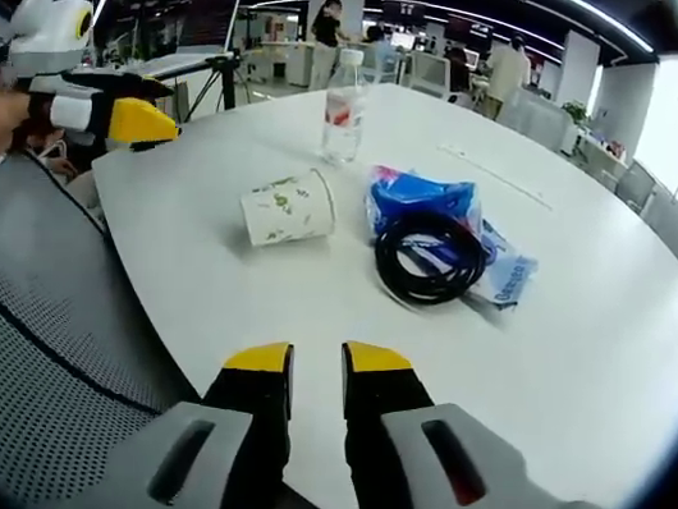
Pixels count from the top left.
[request] Measuring how far the paper cup is from the blue plastic packet at 398,192, with the tape's end hooked on the paper cup, which way does the tape run across the photo: right or left?
[reply] right
[request] Pushing the paper cup in a straight line until it touches the blue plastic packet at 398,192: which way does the paper cup travel in the camera's view, right or left?
[reply] right
